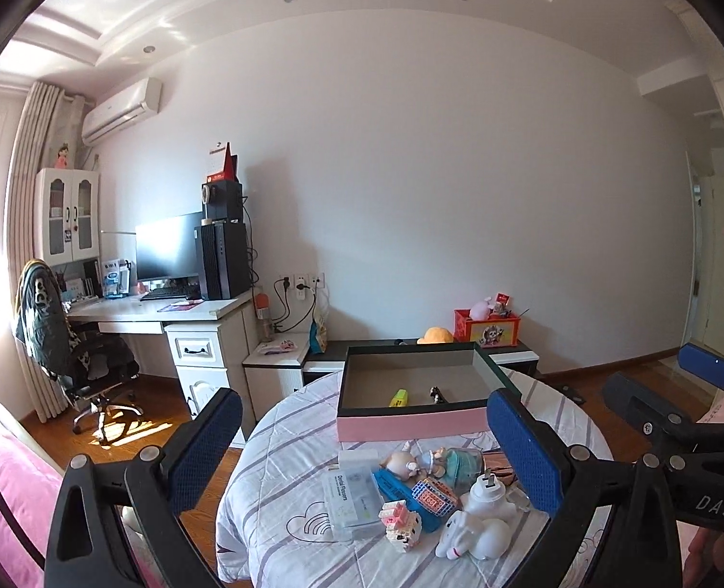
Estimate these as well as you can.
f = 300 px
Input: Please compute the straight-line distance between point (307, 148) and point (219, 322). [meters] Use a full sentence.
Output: A straight line from point (307, 148) to point (219, 322) would be 1.050 m long.
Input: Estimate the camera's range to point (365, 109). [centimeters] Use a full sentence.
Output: Point (365, 109) sits 146.7 cm from the camera.
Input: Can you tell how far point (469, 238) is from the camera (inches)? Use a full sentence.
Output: Along the camera's viewing axis, point (469, 238) is 62.4 in out.
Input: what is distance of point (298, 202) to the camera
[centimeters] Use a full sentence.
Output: Looking through the camera, point (298, 202) is about 156.5 cm away.
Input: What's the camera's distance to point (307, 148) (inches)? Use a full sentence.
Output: In this image, the depth of point (307, 148) is roughly 59.6 in.
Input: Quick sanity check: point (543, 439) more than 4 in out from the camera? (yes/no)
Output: no
